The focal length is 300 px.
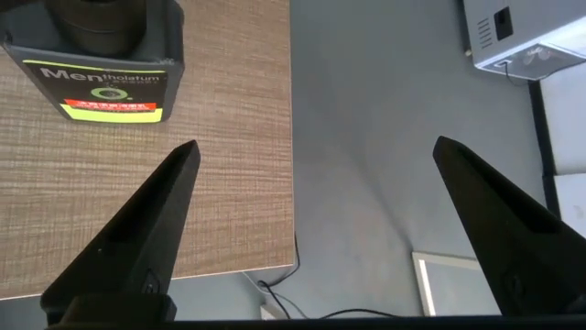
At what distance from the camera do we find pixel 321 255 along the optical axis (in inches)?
42.98

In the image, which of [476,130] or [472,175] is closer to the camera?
[472,175]

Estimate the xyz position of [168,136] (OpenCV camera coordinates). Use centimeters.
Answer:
(-8.9, -2.0, 21.6)

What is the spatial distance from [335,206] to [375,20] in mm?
919

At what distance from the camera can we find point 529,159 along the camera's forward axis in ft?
6.185

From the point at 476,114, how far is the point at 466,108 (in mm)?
94

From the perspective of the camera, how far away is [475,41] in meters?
1.617

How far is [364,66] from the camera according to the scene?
1341 millimetres

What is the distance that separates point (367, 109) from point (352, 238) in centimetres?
55.7

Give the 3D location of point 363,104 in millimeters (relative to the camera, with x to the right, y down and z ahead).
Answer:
(314, -260, 1300)

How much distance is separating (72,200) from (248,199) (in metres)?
0.115

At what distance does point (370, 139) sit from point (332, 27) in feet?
1.687

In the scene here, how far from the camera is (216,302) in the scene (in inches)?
35.15

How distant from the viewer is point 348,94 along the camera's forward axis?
127.1 centimetres

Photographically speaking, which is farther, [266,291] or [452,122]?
[452,122]

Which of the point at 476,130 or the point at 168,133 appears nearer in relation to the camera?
the point at 168,133

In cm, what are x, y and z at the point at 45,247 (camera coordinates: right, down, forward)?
(-14.6, 5.0, 17.6)

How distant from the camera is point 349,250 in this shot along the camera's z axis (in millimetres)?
1153

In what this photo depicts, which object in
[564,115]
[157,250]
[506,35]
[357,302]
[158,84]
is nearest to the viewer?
[157,250]

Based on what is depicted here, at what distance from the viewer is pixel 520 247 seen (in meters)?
0.075

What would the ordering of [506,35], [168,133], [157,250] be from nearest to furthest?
[157,250]
[168,133]
[506,35]

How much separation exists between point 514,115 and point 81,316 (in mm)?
2354

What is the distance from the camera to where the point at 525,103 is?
6.425ft
